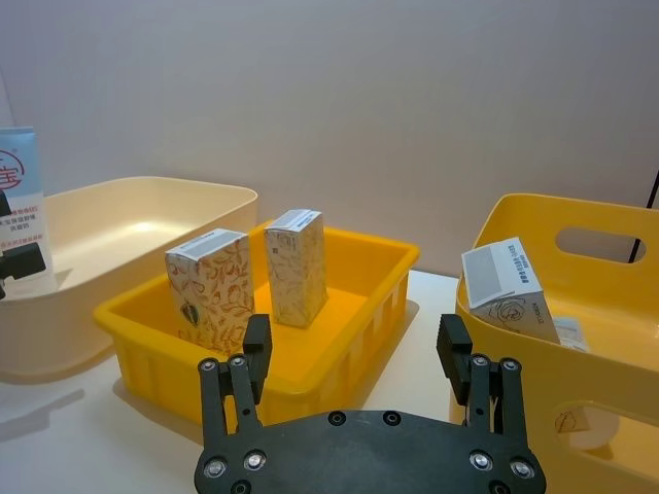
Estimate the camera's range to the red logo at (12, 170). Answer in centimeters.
39.5 centimeters
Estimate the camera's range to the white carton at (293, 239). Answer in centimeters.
35.3 centimeters
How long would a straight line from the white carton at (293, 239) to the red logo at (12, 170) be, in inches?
11.6 inches
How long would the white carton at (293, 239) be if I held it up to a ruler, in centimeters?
11.1 centimeters
